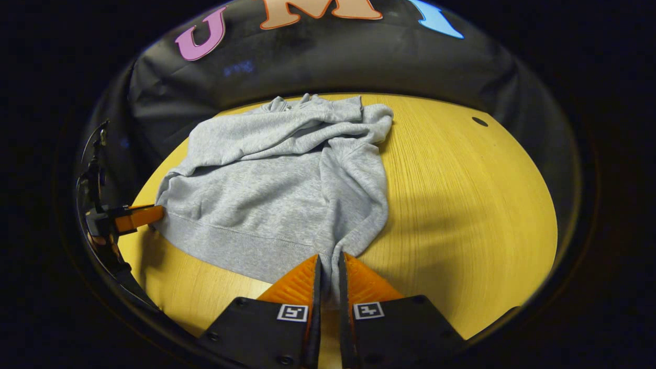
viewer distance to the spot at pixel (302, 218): 18 cm
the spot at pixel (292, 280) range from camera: 10 cm
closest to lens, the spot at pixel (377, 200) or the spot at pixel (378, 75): the spot at pixel (377, 200)
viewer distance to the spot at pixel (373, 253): 15 cm
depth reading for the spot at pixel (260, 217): 19 cm
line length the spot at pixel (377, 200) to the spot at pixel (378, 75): 47 cm
